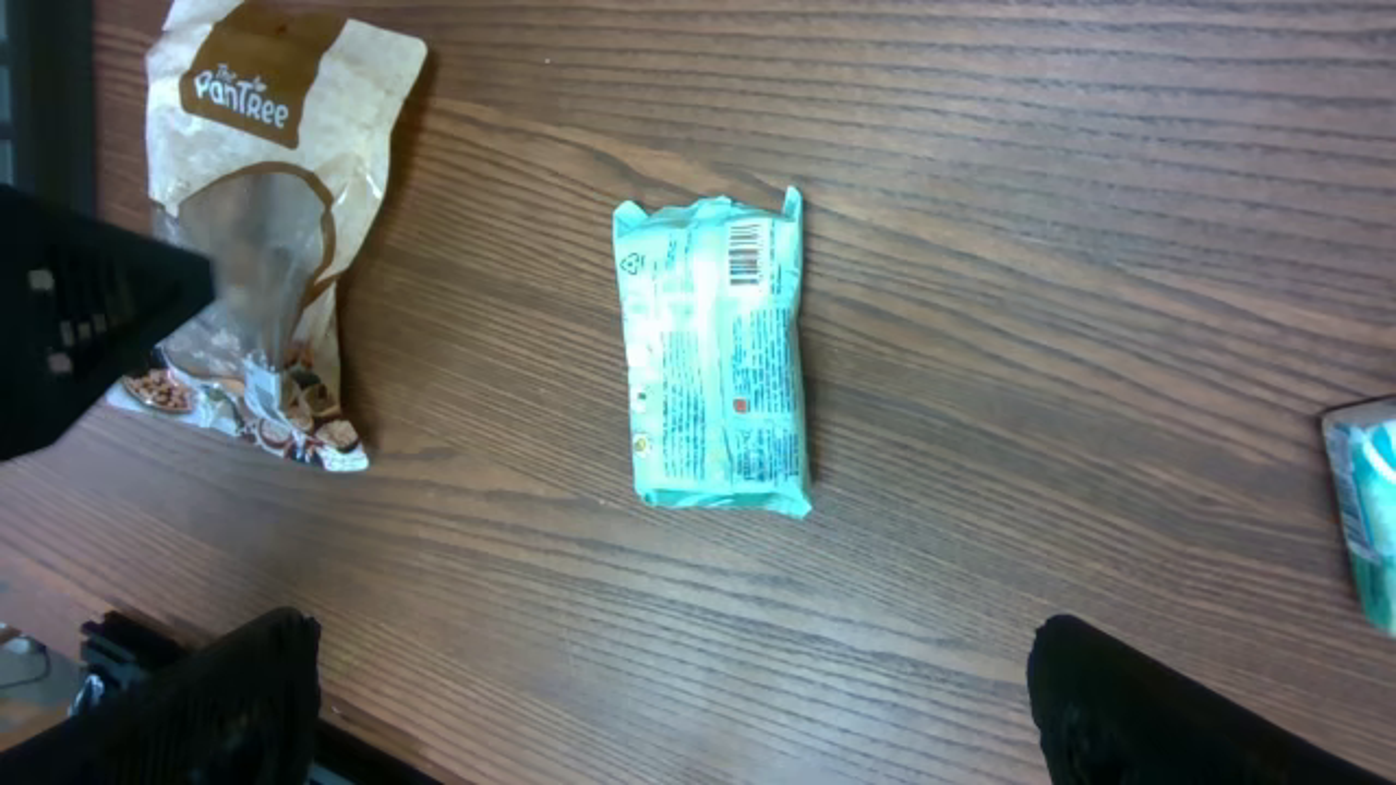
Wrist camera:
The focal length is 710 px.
Using a camera-centered coordinate system with x right, y down, z forward, where is the green wipes packet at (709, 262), in millimetres? -> (7, -49, 273)
If the camera's axes are x right, y down, z forward, what are the coordinates of the barcode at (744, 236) relative to the camera, in millimetres? -> (20, -58, 268)
